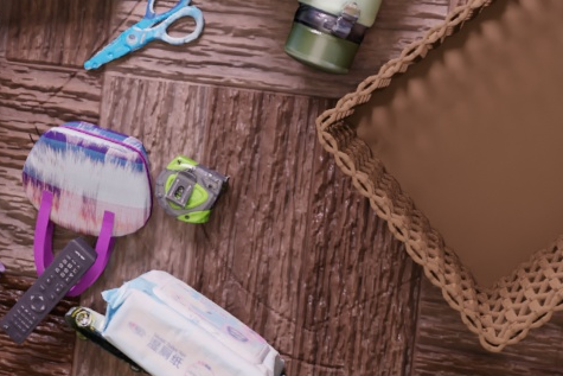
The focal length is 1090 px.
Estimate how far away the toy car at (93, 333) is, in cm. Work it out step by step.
Edges: (65, 320), (143, 370)
True span: about 9.3 cm
Span in pixels = sqrt((143 - 65)^2 + (370 - 320)^2) = 93 px
Depth = focal length * true span / span in pixels = 1090 * 9.3 / 93 = 109.0 cm
